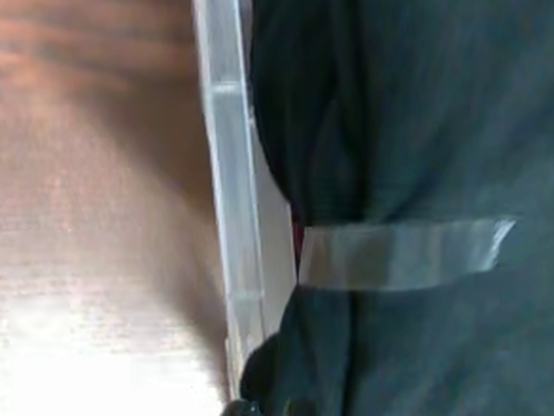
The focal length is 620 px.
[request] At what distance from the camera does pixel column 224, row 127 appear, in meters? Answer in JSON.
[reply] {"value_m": 0.150}
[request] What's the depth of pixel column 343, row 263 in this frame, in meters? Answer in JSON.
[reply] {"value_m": 0.132}
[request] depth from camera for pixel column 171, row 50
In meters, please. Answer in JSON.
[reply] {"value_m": 0.273}
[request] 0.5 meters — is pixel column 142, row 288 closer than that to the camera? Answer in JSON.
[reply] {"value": true}
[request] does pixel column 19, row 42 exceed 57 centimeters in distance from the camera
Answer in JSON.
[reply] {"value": false}
